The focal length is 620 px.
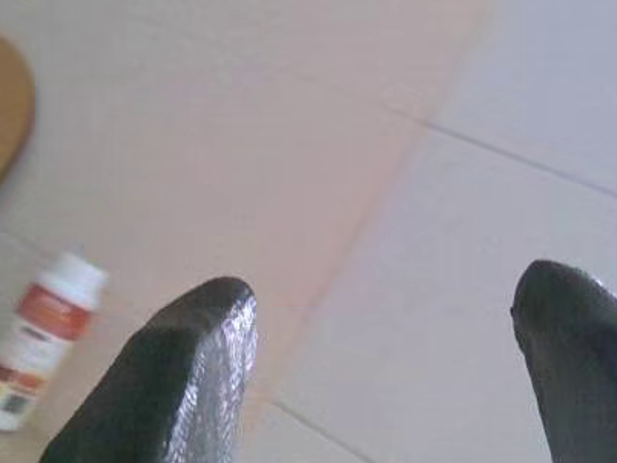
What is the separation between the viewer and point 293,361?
475mm

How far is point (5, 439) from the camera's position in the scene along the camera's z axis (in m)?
0.439

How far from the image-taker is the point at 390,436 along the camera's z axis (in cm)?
43.2

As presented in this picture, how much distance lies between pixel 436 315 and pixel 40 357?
300 mm

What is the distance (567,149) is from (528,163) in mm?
32

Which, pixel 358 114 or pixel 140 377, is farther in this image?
pixel 358 114

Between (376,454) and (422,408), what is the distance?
0.046 m

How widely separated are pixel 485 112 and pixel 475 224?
10.4cm

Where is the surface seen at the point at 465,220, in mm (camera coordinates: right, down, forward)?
(124, -9, 484)

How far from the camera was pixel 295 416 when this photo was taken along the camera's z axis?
1.504 ft

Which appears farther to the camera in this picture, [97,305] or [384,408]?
[97,305]

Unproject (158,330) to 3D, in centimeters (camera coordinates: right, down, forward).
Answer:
(-1.8, 1.2, 7.5)

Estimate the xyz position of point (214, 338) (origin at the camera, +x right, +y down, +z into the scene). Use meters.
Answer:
(-0.011, 0.013, 0.075)

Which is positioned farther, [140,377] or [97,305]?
[97,305]

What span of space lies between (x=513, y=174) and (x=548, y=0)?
17.3 centimetres

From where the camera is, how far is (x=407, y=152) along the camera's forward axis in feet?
1.716

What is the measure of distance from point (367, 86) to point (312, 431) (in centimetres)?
30.3

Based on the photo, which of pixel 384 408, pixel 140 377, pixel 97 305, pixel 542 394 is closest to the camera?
pixel 140 377

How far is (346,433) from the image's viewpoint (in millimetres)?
443

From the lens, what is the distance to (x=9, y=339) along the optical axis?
46.9cm

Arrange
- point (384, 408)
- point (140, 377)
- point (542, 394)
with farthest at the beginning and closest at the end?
point (384, 408) → point (542, 394) → point (140, 377)

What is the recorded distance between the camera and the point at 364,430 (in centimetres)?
44.0

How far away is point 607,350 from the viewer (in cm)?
7.0
